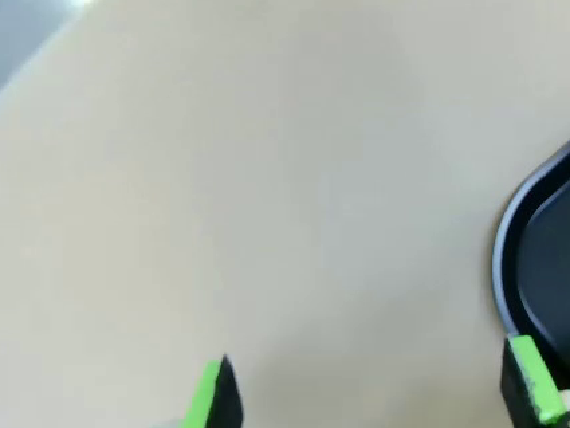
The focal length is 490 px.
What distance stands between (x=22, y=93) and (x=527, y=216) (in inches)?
13.98

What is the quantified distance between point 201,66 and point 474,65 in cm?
15.9

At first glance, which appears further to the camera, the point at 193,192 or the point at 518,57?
the point at 193,192

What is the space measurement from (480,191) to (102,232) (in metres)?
0.221

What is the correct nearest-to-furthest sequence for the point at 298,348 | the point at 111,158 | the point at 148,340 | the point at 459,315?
the point at 459,315 < the point at 298,348 < the point at 148,340 < the point at 111,158

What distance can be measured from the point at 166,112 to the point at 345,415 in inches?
7.90

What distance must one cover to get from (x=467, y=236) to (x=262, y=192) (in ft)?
0.360

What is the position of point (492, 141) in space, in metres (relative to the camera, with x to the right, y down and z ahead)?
(0.105, -0.037, 0.231)

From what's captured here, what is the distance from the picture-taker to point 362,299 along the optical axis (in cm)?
24.0

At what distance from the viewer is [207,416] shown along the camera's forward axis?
106 millimetres

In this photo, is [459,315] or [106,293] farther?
[106,293]

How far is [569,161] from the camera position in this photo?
0.211 meters

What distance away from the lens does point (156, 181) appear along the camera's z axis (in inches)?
11.17

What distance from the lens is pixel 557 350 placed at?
0.207m

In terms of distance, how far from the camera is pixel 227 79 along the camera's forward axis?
28.0 cm

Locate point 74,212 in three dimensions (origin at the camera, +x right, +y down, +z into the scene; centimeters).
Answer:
(-13.7, 0.0, 30.0)

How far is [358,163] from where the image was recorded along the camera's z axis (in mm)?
250

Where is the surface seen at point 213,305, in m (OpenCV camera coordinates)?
(-0.039, 0.050, 0.263)

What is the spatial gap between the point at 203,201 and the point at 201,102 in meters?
0.060

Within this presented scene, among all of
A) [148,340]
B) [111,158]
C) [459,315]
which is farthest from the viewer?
[111,158]

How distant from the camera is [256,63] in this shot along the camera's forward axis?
10.87 inches

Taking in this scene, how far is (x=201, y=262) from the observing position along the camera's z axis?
26.8cm

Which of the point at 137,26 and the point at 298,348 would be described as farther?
the point at 137,26
